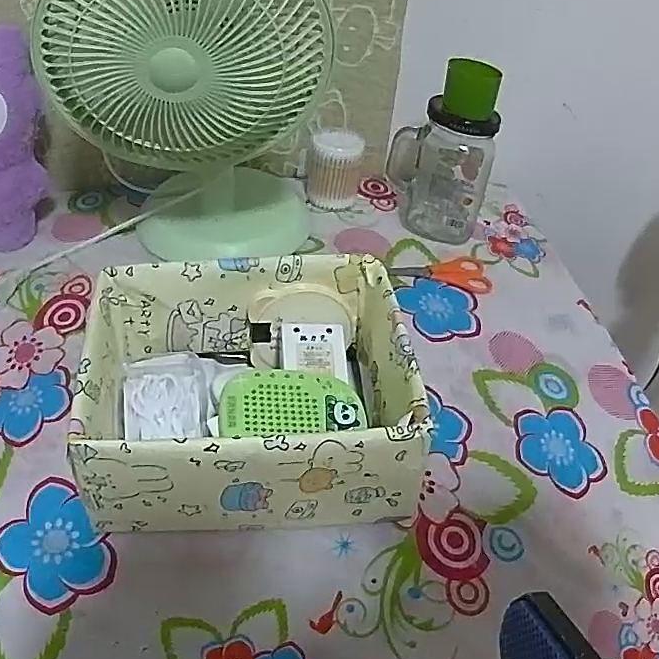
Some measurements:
Which is further off, the green desk fan seen at (182, 35) or the cotton-swab jar seen at (337, 148)? the cotton-swab jar
will need to grip the pale yellow patterned box seen at (337, 478), how wide is it 19.7 cm
How far away from the viewer does the pale yellow patterned box seen at (337, 478) sit? 33.8 cm
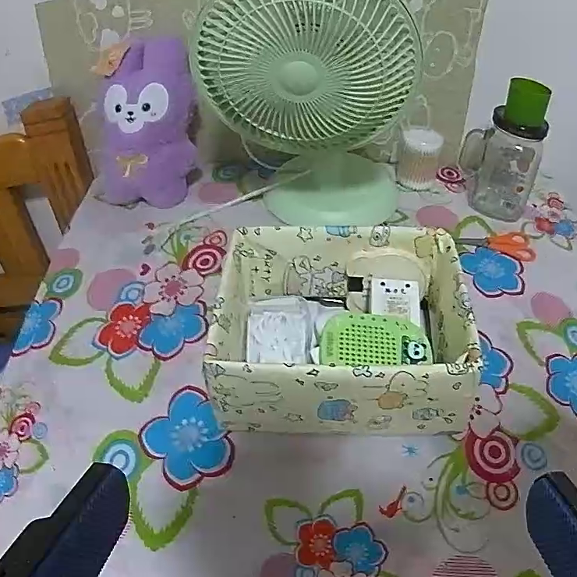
Which is further off, the green desk fan seen at (304, 51) or the purple plush rabbit seen at (148, 93)? the purple plush rabbit
How far away from the viewer does the cotton-swab jar seen at (421, 143) sit? 58.6 cm
